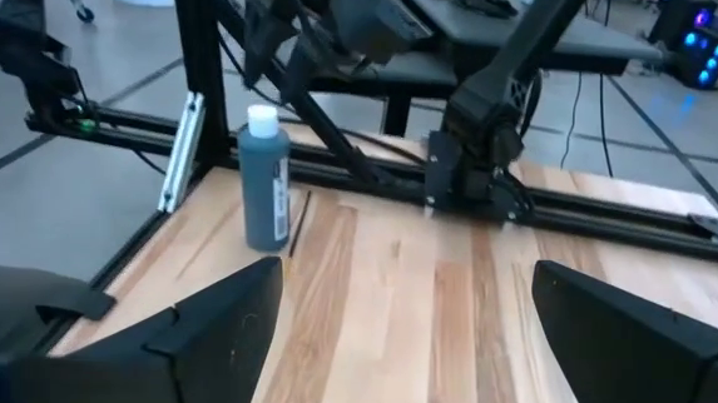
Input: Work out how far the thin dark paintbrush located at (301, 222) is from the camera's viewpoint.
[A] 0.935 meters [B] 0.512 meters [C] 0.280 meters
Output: [B] 0.512 meters
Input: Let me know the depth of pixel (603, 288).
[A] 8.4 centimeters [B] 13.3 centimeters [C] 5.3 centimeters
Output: [A] 8.4 centimeters
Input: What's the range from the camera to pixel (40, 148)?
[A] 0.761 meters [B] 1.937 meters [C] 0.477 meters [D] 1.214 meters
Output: [B] 1.937 meters
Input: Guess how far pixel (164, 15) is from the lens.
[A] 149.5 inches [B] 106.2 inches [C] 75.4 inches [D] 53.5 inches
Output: [A] 149.5 inches
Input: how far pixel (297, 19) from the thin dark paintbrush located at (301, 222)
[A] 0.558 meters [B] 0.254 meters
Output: [B] 0.254 meters
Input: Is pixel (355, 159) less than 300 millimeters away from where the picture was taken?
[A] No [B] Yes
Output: [A] No
